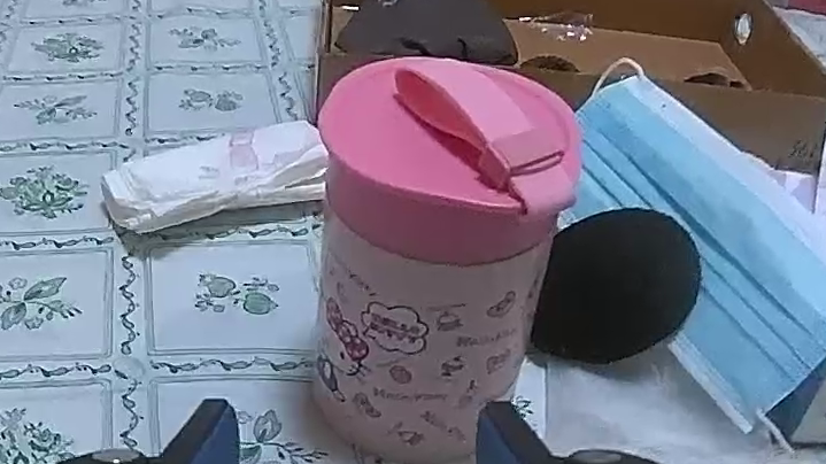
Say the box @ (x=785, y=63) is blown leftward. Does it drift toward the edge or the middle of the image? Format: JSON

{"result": "the middle"}

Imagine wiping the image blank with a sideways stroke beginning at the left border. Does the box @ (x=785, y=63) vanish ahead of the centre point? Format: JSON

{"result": "no"}

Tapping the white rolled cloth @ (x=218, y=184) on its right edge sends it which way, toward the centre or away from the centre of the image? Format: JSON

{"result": "away from the centre"}

